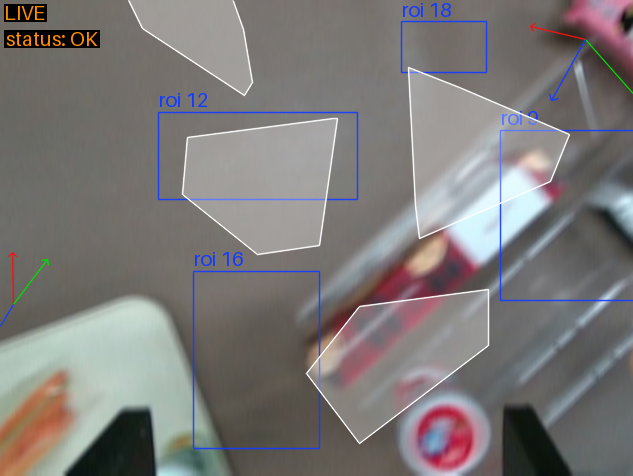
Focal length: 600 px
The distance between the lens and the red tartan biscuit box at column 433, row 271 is 45.1 centimeters.
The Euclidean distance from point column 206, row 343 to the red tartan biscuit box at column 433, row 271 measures 23.8 centimeters.
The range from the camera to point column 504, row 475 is 13.7 centimeters.
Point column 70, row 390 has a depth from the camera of 57.7 centimeters.
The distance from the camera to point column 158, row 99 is 56.1 centimeters.
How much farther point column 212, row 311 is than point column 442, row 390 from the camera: 16.2 centimeters.
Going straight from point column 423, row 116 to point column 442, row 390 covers 26.3 centimeters.
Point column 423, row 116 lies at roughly 55.3 centimeters from the camera.
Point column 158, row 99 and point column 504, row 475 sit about 50.0 centimeters from each other.
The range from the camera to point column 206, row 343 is 57.2 centimeters.
